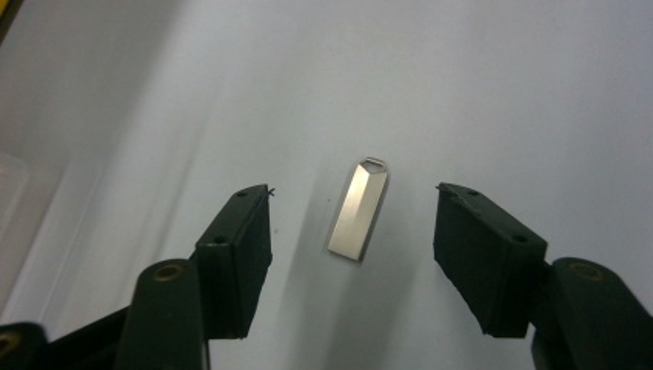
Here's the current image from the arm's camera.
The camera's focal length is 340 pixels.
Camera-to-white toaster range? White toaster not found
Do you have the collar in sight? Nope
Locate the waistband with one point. Not in frame
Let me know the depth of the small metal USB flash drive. 12.7cm
